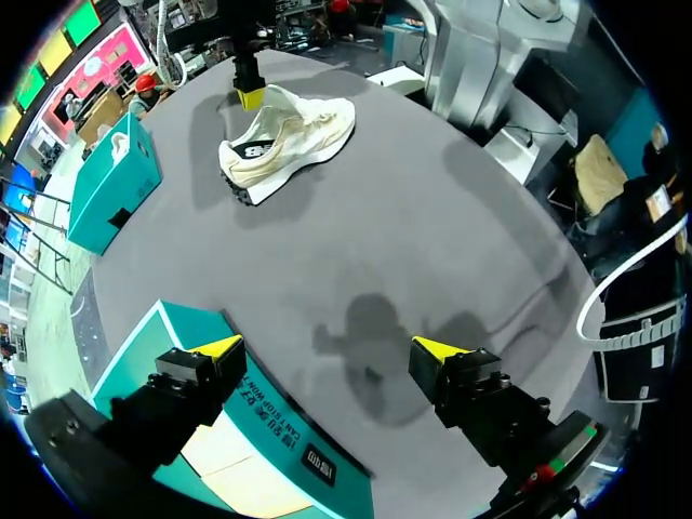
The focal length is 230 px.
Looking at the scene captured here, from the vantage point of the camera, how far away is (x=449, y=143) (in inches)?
15.94

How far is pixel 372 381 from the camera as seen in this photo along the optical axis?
0.940 ft

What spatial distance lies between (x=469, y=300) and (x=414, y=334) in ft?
0.346

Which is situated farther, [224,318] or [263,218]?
[263,218]

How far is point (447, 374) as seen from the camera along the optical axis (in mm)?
68

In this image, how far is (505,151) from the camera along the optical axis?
2.172 ft

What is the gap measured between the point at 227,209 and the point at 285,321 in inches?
9.23

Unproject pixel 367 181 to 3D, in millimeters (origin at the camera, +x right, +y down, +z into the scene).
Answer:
(50, -136, 383)

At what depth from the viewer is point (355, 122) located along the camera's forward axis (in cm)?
43.2

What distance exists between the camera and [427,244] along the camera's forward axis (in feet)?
1.121

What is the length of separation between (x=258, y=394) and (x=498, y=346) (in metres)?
0.362

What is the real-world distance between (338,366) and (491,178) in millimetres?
451

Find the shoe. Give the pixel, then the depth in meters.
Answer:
(304,123), 0.317 meters

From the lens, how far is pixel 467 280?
0.320m

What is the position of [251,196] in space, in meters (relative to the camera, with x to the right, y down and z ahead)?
(-0.150, -0.108, 0.365)

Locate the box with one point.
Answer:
(293, 455)

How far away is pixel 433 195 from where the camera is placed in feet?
1.206

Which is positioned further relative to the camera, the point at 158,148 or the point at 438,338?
the point at 158,148

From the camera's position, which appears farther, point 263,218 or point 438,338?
point 263,218
